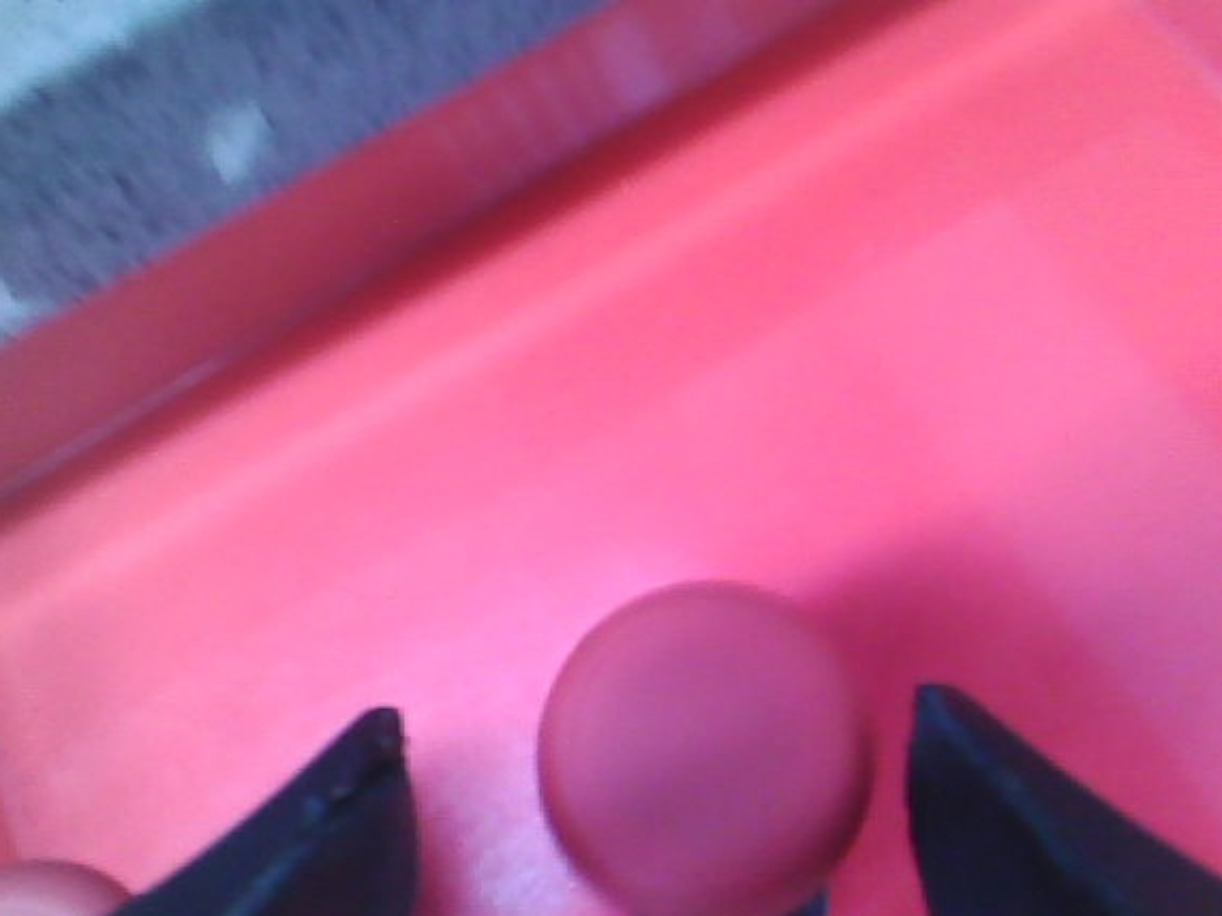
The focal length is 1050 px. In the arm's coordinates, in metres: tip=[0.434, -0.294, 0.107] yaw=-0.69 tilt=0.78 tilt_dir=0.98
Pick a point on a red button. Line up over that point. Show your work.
Red button: pixel (705, 752)
Spot straight below the gripper: (678, 782)
Error right in the image ~ 0.003 m
Error up in the image ~ 0.004 m
Image right, in the arm's axes = (cos(yaw), sin(yaw)) = (cos(-0.69), sin(-0.69)) = (0.771, -0.637)
Image up, in the arm's axes = (-sin(yaw), cos(yaw)) = (0.637, 0.771)
Move = error right * image right + error up * image up = 0.003 * (0.771, -0.637) + 0.004 * (0.637, 0.771) = (0.005, 0.001) m
New position = tip + move = (0.434, -0.294) + (0.005, 0.001) = (0.439, -0.293) m
Length of the move = sqrt(0.005**2 + 0.001**2) = 0.005 m
Already lined up (within 0.02 m)? 0.005 < 0.02, so yes
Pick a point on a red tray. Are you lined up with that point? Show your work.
Red tray: pixel (869, 364)
Spot straight below the gripper: (678, 782)
Error right in the image ~ 0.035 m
Error up in the image ~ 0.093 m
Image right, in the arm's axes = (cos(yaw), sin(yaw)) = (cos(-0.69), sin(-0.69)) = (0.771, -0.637)
Image up, in the arm's axes = (-sin(yaw), cos(yaw)) = (0.637, 0.771)
Move = error right * image right + error up * image up = 0.035 * (0.771, -0.637) + 0.093 * (0.637, 0.771) = (0.086, 0.049) m
New position = tip + move = (0.434, -0.294) + (0.086, 0.049) = (0.520, -0.245) m
Length of the move = sqrt(0.086**2 + 0.049**2) = 0.099 m
Lined up (within 0.02 m)? 0.099 >= 0.02, so no
